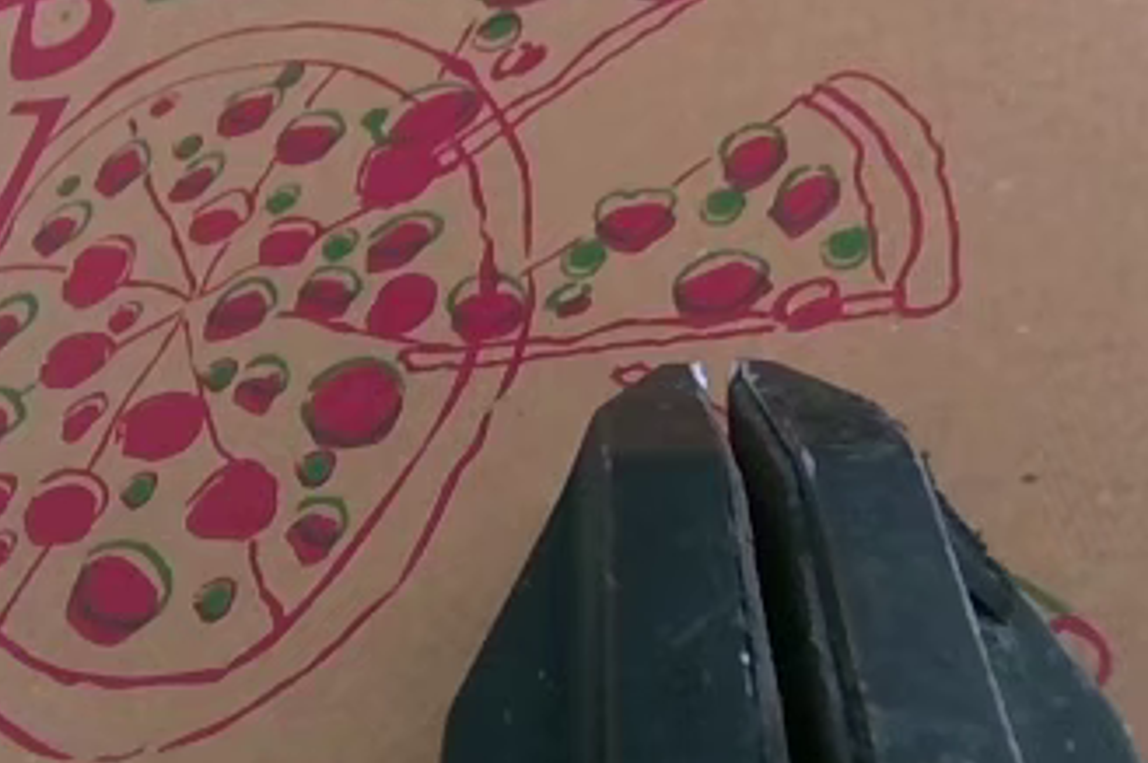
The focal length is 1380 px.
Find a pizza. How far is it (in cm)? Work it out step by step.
Pixel: (180, 425)
Edges: (22, 738), (401, 43)
Size in pixels = √((401 - 22)² + (738 - 43)²) = 792 px
True size ≈ 8.1 cm
Depth = focal length × true size / size in pixels = 1380 × 8.1 / 792 = 14.1 cm
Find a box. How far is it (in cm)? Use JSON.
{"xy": [8, 530], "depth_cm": 13.7}
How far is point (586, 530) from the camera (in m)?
0.072
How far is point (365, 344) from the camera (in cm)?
13.3
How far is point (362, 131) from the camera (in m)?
0.151
